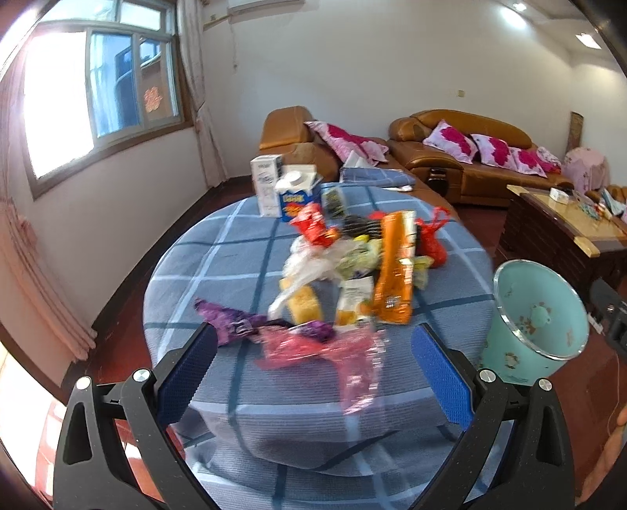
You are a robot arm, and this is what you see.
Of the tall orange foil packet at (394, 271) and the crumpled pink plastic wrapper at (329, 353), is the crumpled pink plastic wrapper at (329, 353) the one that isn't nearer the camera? no
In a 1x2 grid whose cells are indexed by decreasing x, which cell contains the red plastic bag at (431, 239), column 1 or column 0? column 0
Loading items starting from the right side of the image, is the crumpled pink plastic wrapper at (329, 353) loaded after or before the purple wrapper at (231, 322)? before
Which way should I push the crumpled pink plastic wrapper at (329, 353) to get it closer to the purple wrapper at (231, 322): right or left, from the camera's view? left
